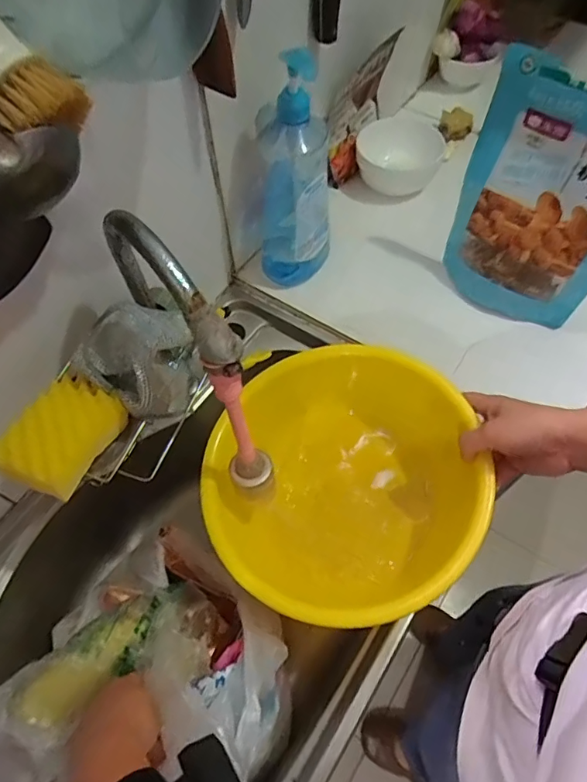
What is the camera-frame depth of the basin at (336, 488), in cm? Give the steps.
Edges: (200, 486), (495, 486)
True span across the line of sight ≈ 31.3 cm
Span in pixels = 495 - 200 = 295 px
Focal length ≈ 490 px
Depth = focal length * true span / span in pixels = 490 * 31.3 / 295 = 52.0 cm
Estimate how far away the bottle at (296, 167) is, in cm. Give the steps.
Edges: (287, 48), (295, 286)
True span across the line of sight ≈ 28.9 cm
Span in pixels = sqrt((295 - 287)^2 + (286 - 48)^2) = 238 px
Depth = focal length * true span / span in pixels = 490 * 28.9 / 238 = 59.5 cm
